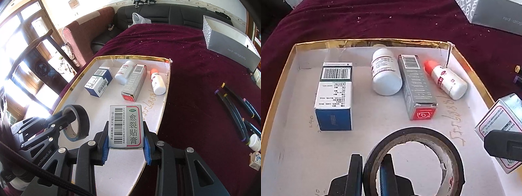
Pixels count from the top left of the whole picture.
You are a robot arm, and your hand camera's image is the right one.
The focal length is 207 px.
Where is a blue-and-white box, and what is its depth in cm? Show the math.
Pixel: (334, 96)
Endpoints: (315, 96), (352, 96)
Apparent size = 352 − 315 = 37 px
Physical size ≈ 3.6 cm
Depth = focal length × physical size / apparent size = 207 × 3.6 / 37 = 20.1 cm
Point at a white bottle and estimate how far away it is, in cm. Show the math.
Pixel: (385, 75)
Endpoints: (371, 72), (399, 71)
Apparent size = √((399 − 371)² + (72 − 71)²) = 28 px
Physical size ≈ 3.3 cm
Depth = focal length × physical size / apparent size = 207 × 3.3 / 28 = 24.4 cm
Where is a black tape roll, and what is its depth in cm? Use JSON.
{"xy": [448, 160], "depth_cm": 11.0}
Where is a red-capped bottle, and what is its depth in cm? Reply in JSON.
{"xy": [446, 80], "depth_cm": 24.3}
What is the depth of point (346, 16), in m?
0.412
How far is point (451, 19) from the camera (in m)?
0.439
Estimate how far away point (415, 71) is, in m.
0.244
